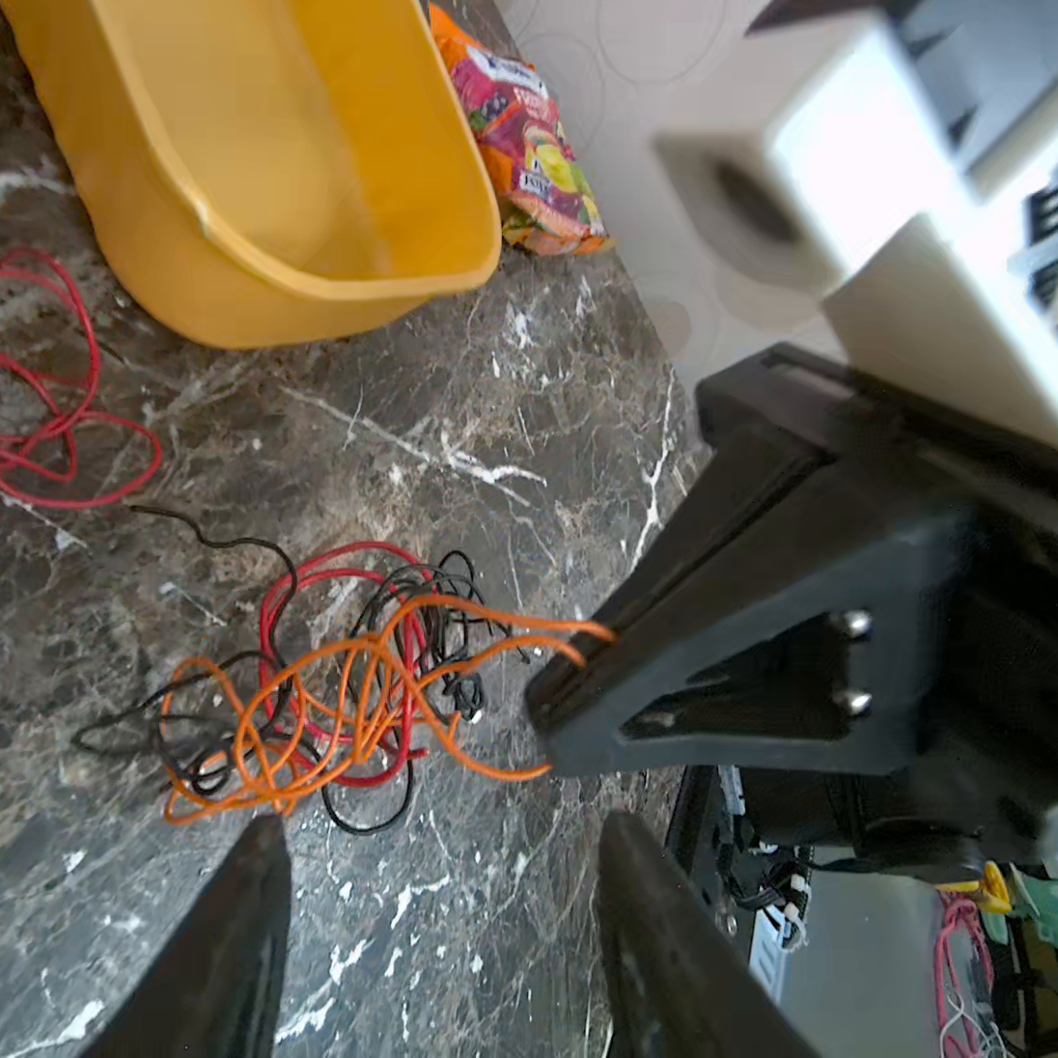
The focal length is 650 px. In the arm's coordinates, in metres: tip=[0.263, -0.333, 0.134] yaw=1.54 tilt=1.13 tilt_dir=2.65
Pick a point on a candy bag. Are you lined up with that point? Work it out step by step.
Candy bag: pixel (545, 195)
Where the gripper would land if it went straight down: (114, 848)
Gap right in the image ≈ 0.175 m
Gap up in the image ≈ 0.339 m
Image right, in the arm's axes = (cos(yaw), sin(yaw)) = (cos(1.54), sin(1.54)) = (0.031, 1.000)
Image up, in the arm's axes = (-sin(yaw), cos(yaw)) = (-1.000, 0.031)
Move = gap right × image right + gap up × image up = 0.175 × (0.031, 1.000) + 0.339 × (-1.000, 0.031) = (-0.334, 0.186) m
New position = tip + move = (0.263, -0.333) + (-0.334, 0.186) = (-0.071, -0.147) m
Distance to move = √((-0.334)² + 0.186²) = 0.382 m
Lined up (within 0.02 m)? 0.382 ≥ 0.02, so no
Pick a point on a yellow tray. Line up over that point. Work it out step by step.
Yellow tray: pixel (224, 41)
Where the gripper would land if it went straight down: (114, 848)
Gap right in the image ≈ -0.023 m (as if seen from straight overhead; perspective puts the point's pixel right of the landing spot)
Gap up in the image ≈ 0.291 m
Image right, in the arm's axes = (cos(yaw), sin(yaw)) = (cos(1.54), sin(1.54)) = (0.031, 1.000)
Image up, in the arm's axes = (-sin(yaw), cos(yaw)) = (-1.000, 0.031)
Move = gap right × image right + gap up × image up = -0.023 × (0.031, 1.000) + 0.291 × (-1.000, 0.031) = (-0.292, -0.014) m
New position = tip + move = (0.263, -0.333) + (-0.292, -0.014) = (-0.029, -0.347) m
Distance to move = √((-0.292)² + (-0.014)²) = 0.292 m
Lined up before the move (within 0.02 m)? 0.292 ≥ 0.02, so no
